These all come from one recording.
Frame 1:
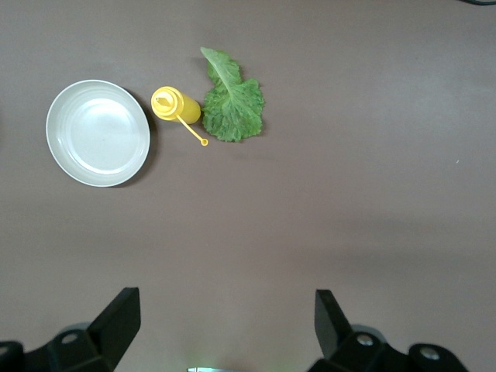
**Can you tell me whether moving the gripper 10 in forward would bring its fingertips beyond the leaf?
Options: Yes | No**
No

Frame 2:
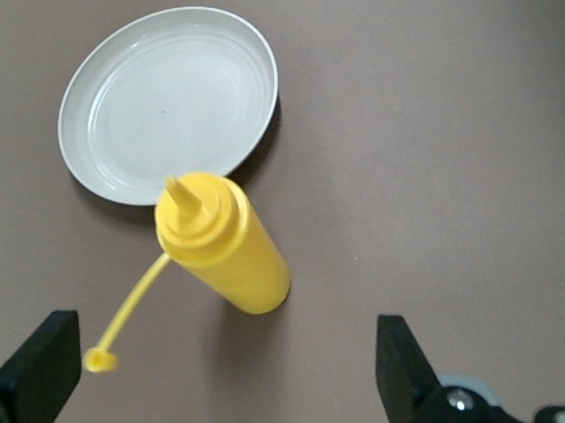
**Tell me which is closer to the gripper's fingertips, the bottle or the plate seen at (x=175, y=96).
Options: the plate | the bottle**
the bottle

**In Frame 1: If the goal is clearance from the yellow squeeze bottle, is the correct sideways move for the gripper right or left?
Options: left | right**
right

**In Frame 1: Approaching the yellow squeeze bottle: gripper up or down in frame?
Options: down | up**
up

